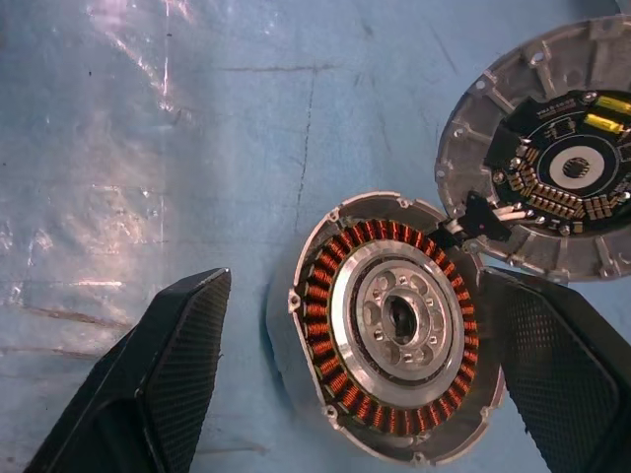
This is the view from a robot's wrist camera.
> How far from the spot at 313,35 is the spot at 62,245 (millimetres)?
170 millimetres.
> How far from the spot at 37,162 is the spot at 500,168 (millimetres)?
161 millimetres.
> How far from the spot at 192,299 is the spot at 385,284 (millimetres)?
85 millimetres.
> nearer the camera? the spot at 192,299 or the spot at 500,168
The spot at 192,299.
